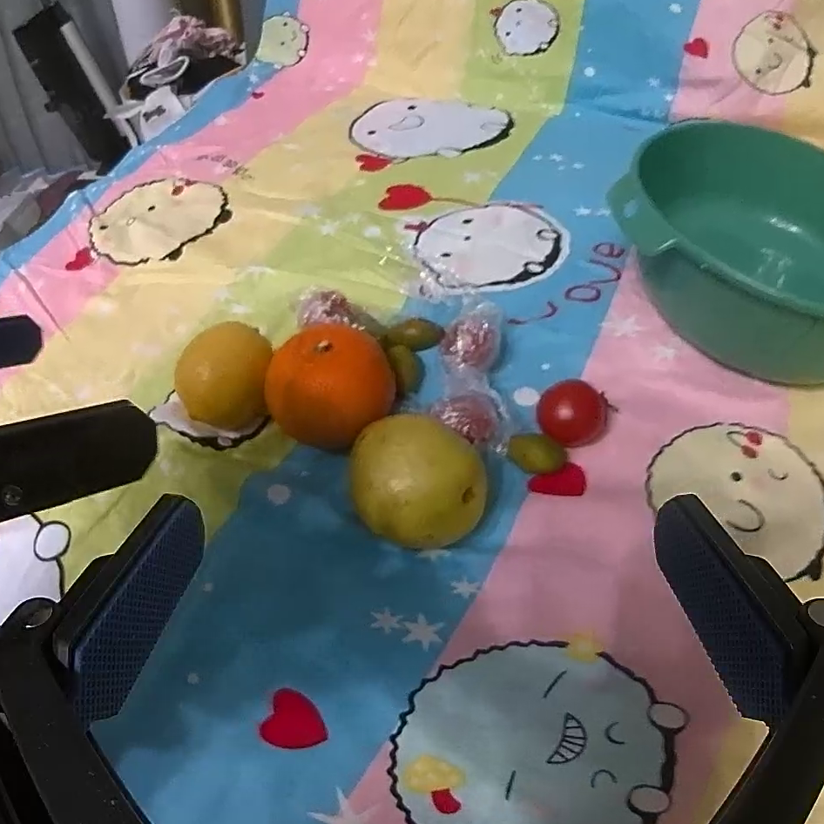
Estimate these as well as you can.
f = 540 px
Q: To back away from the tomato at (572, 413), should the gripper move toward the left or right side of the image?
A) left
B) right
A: A)
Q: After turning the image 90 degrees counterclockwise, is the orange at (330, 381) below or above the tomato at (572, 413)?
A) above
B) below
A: B)
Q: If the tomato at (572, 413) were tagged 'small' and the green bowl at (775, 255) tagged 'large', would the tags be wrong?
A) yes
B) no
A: B)
